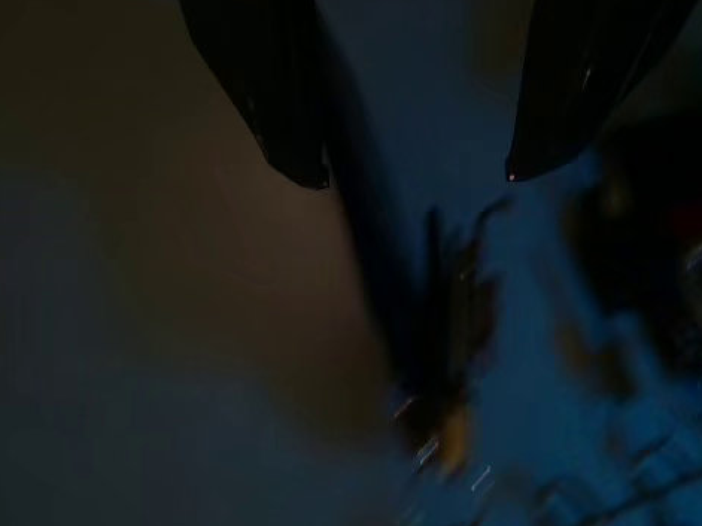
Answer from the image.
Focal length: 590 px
| the surface at (526, 513) distance from viewpoint | 14.7 centimetres |
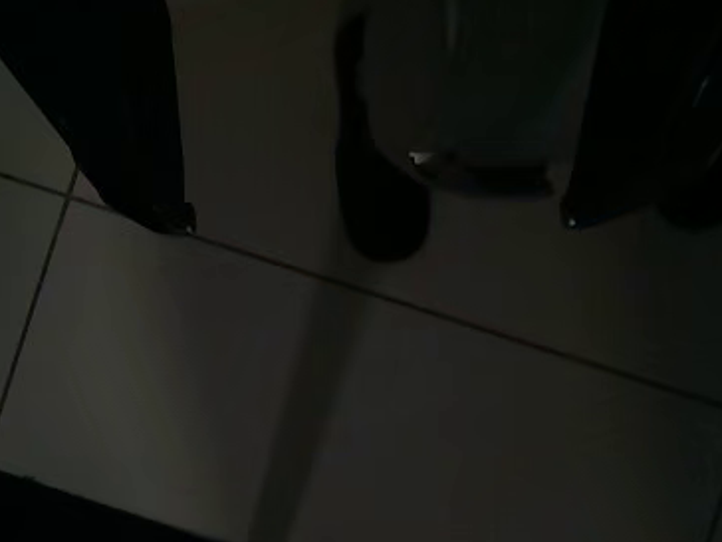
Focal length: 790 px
| the surface at (185, 350) distance from viewpoint | 62.2 centimetres |
